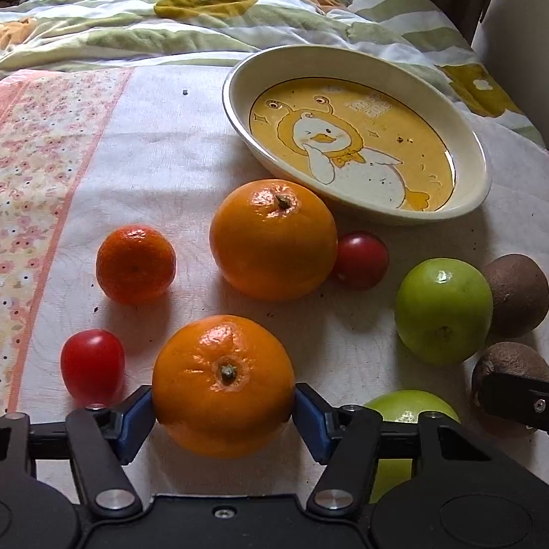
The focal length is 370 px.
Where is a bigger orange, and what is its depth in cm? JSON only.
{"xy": [273, 240], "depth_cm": 15.3}
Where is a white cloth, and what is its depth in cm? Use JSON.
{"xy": [171, 162], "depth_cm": 22.9}
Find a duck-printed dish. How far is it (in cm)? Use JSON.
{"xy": [469, 139], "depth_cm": 21.7}
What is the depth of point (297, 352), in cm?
17.8
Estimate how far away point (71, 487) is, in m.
0.147
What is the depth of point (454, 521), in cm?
4.8
